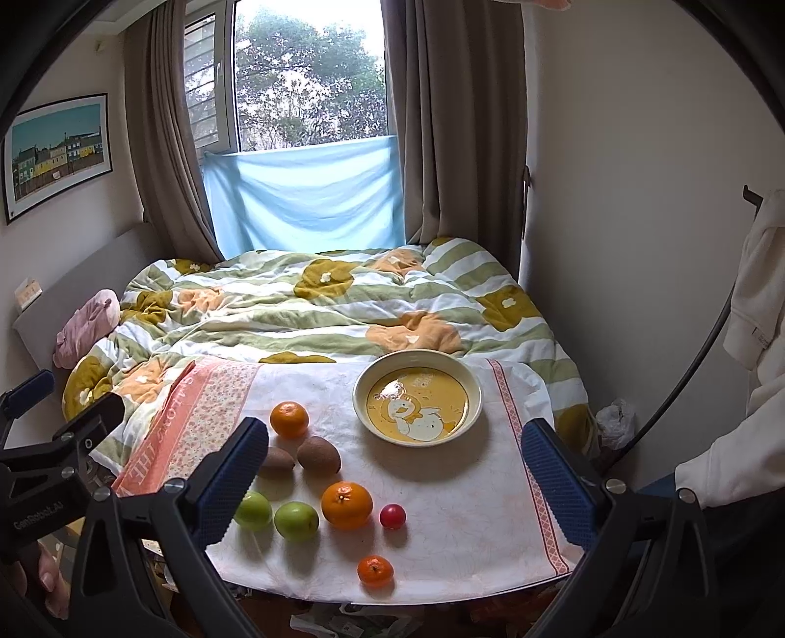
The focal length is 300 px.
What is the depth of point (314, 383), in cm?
51.4
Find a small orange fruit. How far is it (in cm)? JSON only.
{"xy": [347, 503], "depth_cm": 29.4}
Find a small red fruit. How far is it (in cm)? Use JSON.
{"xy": [391, 517], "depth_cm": 30.0}
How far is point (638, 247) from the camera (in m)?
0.605
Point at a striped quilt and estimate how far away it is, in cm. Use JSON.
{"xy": [265, 306], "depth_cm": 103.0}
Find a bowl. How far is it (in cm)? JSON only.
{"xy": [399, 359], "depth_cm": 52.1}
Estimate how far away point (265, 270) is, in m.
1.272
